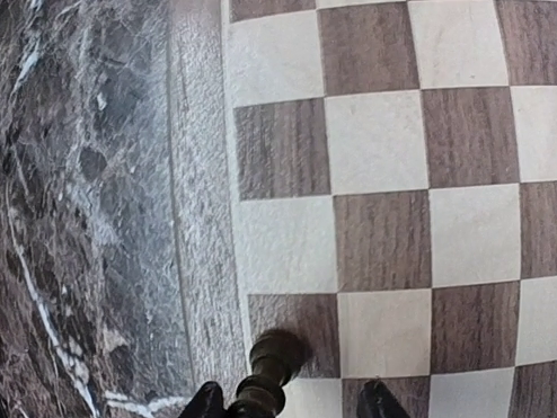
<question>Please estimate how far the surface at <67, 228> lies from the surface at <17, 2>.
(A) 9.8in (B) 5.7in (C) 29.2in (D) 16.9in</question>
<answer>B</answer>
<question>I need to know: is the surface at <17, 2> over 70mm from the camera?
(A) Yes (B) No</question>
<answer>A</answer>
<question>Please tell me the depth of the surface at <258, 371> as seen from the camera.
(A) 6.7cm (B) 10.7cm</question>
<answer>B</answer>
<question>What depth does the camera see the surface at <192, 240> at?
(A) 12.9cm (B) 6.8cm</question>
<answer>A</answer>
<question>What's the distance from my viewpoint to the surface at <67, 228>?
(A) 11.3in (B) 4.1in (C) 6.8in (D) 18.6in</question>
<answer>C</answer>
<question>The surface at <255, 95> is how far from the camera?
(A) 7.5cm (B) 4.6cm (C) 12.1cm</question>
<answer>C</answer>
